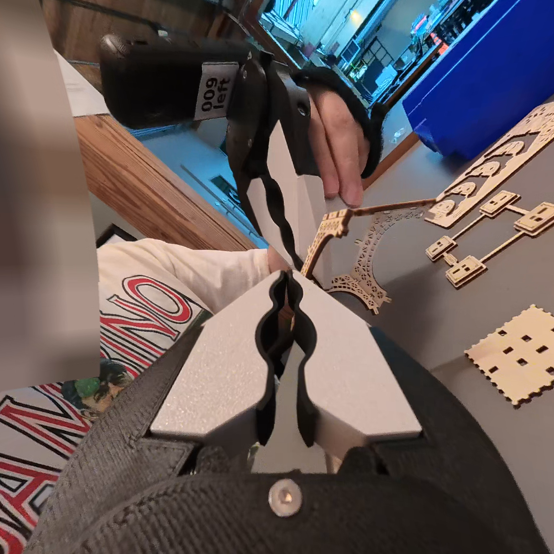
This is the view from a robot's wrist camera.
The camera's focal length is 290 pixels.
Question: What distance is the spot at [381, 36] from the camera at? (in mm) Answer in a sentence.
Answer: The estimated depth of the spot at [381, 36] from the camera is 5286 mm.

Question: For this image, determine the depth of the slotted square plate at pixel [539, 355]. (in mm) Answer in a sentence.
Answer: The depth of the slotted square plate at pixel [539, 355] is 139 mm.

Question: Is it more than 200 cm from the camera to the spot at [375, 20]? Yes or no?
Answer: Yes

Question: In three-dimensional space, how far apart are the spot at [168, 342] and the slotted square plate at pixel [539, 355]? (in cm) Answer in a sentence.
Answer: Between the spot at [168, 342] and the slotted square plate at pixel [539, 355], the distance is 35.0 cm.

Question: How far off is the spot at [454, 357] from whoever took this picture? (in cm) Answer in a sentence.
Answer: The distance between the lens and the spot at [454, 357] is 18.0 cm.

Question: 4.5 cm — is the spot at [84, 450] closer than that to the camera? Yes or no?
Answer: No

